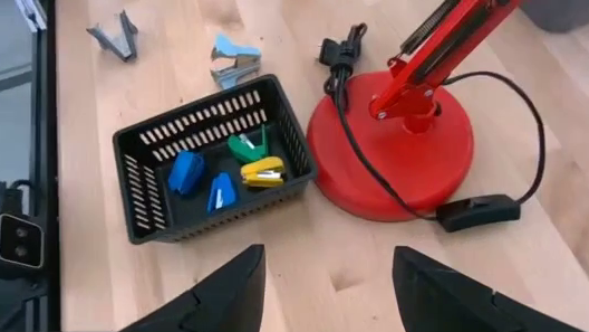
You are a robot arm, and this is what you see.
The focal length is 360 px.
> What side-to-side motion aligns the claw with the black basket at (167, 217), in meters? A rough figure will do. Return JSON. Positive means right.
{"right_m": -0.13}
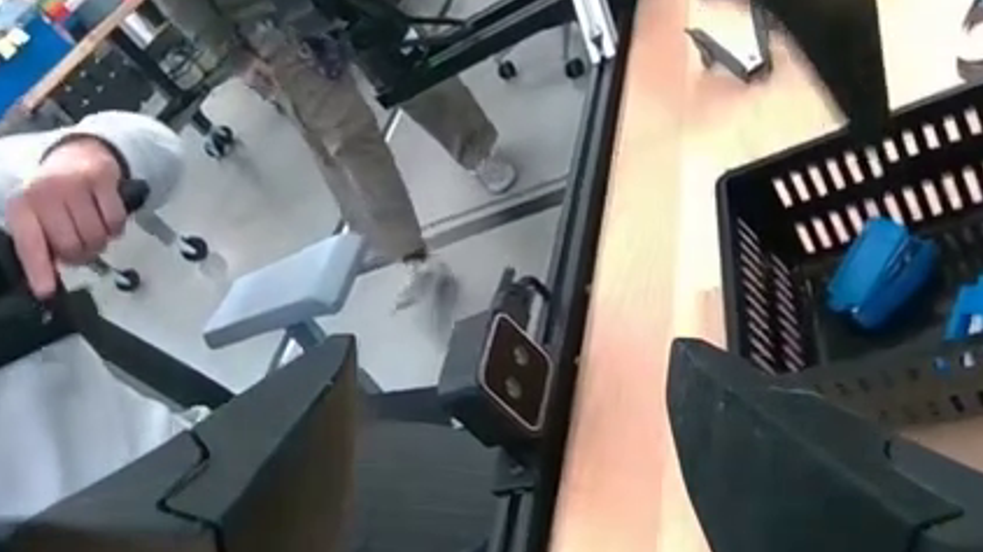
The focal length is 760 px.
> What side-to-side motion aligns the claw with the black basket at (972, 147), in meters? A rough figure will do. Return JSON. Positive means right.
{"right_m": 0.18}
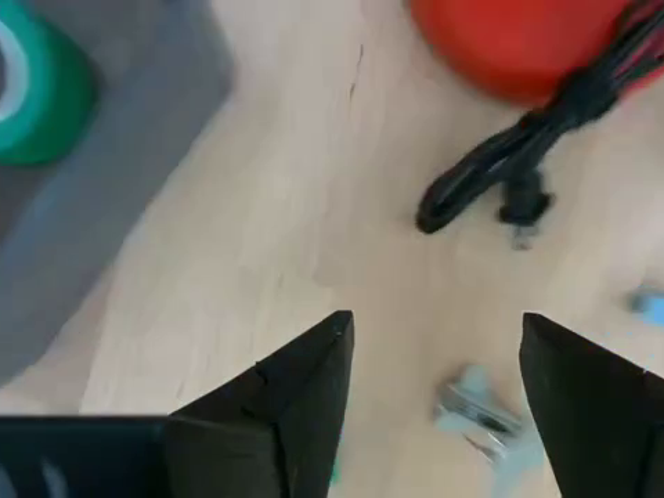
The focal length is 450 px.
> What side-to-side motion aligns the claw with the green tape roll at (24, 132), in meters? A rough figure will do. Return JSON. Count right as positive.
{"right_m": -0.14}
